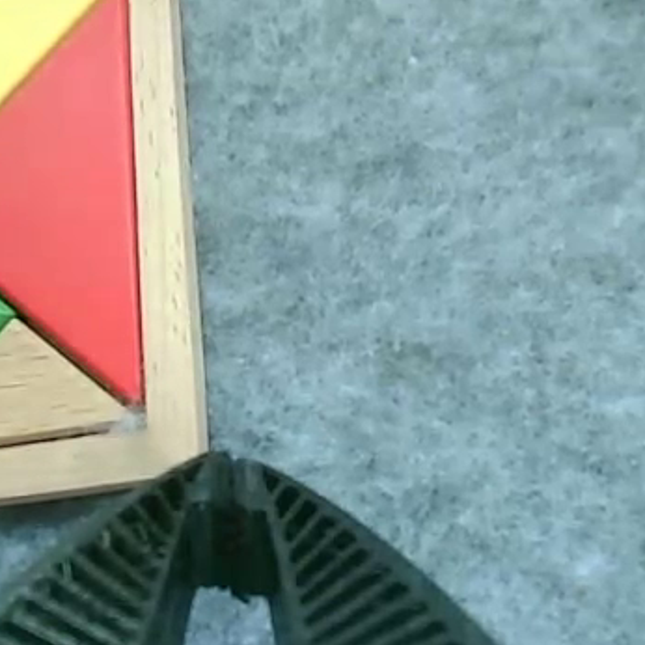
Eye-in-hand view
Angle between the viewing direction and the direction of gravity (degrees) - 19°
